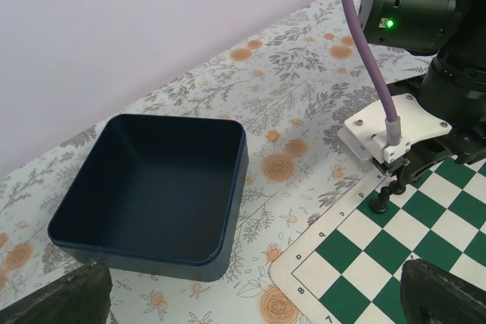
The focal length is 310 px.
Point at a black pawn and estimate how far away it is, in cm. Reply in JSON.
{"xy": [378, 203], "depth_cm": 35.4}
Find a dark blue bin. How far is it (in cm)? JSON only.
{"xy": [147, 214], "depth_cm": 38.4}
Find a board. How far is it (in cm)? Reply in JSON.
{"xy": [467, 221], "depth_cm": 34.7}
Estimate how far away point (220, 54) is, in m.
0.58
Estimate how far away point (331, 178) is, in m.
0.40
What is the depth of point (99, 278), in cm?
9.0
